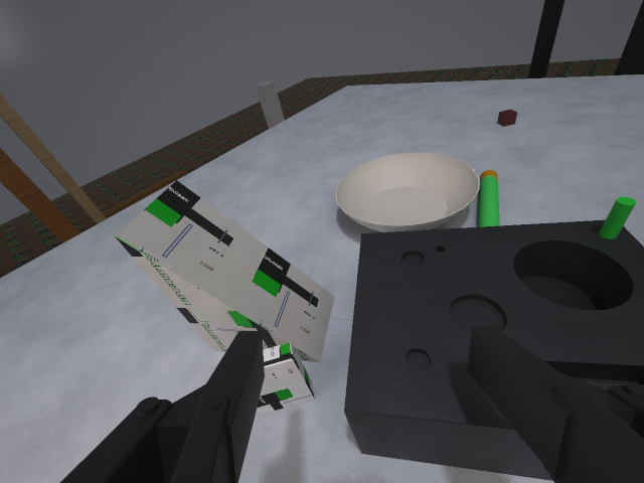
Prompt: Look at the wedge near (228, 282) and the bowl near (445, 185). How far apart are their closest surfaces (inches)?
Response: 3.1

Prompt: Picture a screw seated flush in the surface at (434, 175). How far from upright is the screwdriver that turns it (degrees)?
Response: 46

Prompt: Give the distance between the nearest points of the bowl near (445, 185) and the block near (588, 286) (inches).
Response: 1.7

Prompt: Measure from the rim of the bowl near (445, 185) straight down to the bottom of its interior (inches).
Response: 1.3

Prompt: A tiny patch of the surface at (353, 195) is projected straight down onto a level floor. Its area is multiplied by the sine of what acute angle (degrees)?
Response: 43

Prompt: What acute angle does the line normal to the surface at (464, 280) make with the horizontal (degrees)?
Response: 90

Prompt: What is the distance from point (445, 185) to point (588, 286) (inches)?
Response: 7.7

